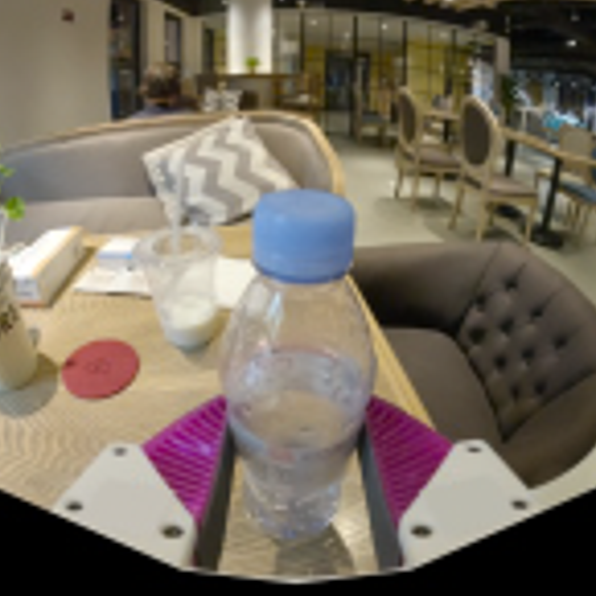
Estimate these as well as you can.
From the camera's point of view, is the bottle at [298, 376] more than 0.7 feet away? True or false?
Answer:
False.
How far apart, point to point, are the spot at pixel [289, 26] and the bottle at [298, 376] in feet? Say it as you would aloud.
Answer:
Twenty-one feet.
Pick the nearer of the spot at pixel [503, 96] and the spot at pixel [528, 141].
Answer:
The spot at pixel [528, 141].
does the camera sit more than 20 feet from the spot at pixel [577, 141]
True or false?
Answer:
False.
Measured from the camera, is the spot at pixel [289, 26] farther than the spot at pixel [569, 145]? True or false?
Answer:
True.
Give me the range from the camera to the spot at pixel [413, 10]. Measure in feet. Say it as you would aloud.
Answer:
Fourteen feet.
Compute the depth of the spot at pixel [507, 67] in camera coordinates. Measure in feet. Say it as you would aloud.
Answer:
Sixteen feet.
